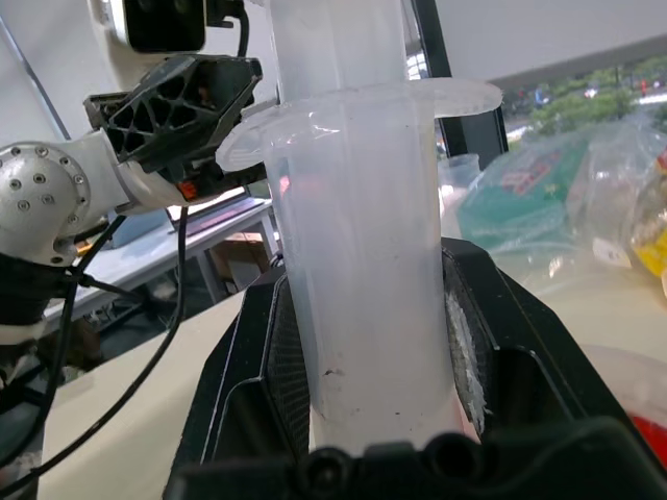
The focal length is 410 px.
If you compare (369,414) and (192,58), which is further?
(192,58)

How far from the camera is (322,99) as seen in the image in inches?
2.80

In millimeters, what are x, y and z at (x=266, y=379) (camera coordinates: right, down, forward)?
(-9, 19, 61)

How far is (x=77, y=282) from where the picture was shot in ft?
0.852

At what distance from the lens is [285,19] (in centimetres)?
7.8

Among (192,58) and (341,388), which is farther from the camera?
(192,58)

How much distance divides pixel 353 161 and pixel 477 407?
47mm

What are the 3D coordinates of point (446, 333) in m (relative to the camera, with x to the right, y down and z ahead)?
(0.024, 0.017, 0.084)

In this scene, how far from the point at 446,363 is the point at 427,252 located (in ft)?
0.078

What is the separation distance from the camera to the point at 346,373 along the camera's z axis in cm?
8.3

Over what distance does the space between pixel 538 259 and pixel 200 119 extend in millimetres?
425

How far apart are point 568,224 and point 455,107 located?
0.423 m

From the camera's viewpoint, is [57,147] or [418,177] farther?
[57,147]

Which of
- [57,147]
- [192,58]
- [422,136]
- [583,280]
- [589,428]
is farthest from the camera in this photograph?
[583,280]

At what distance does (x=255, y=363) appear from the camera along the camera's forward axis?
63 millimetres

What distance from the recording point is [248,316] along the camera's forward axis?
0.239ft

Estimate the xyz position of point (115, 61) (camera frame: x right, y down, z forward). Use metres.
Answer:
(-0.086, -0.076, 0.164)

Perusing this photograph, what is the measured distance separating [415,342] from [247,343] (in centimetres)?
3.3

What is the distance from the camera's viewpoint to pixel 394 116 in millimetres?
72

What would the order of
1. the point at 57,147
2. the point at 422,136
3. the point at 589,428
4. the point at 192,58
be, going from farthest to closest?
1. the point at 57,147
2. the point at 192,58
3. the point at 422,136
4. the point at 589,428

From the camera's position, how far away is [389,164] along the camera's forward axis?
0.073 metres

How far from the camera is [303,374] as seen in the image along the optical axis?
84 millimetres
